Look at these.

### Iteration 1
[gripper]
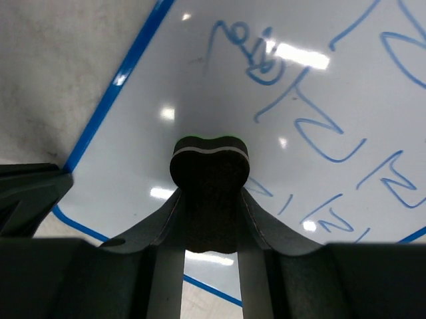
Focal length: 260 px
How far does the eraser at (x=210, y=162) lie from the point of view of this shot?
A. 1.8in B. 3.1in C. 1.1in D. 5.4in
D

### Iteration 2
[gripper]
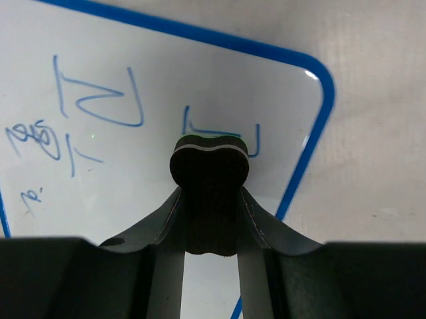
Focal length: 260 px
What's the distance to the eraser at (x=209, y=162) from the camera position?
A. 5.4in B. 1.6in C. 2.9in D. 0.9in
A
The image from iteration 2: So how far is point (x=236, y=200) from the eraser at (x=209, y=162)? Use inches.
1.0in
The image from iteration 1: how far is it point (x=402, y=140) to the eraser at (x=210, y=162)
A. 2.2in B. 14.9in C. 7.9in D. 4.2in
D
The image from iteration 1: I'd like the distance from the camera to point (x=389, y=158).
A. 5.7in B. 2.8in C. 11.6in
A
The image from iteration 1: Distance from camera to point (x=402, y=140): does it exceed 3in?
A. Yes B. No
A
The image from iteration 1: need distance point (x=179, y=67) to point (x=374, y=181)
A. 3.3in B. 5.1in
B
